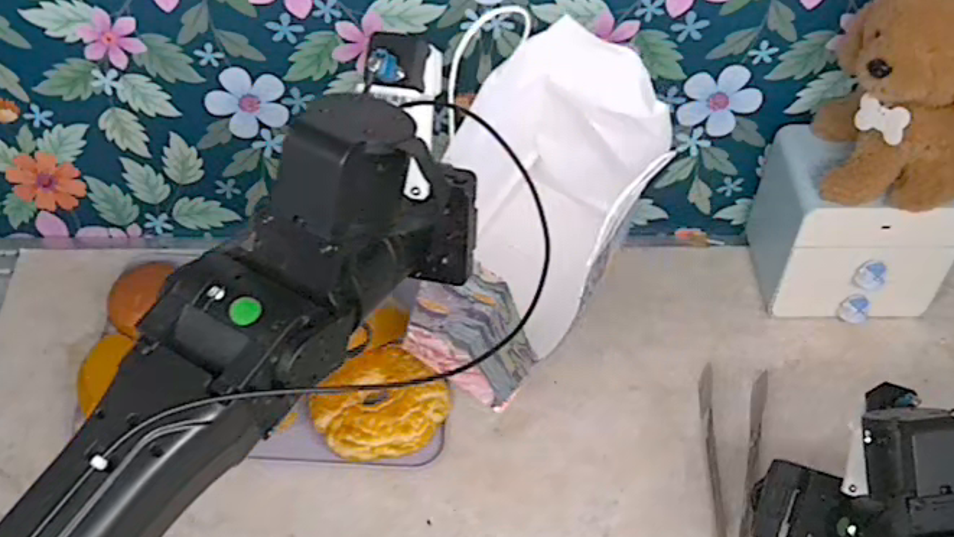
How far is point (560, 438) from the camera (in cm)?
106.4
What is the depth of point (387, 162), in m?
0.52
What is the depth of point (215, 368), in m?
0.49
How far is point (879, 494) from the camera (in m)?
0.72
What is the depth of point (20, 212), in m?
1.24
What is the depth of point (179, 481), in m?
0.47
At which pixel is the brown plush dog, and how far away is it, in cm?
(935, 94), 93.1 cm
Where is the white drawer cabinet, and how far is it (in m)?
(817, 257), 1.085 m
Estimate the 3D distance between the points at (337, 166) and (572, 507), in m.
0.59
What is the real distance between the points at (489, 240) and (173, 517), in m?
0.54
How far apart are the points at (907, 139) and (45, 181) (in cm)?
90.5
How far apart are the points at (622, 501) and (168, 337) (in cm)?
62.4
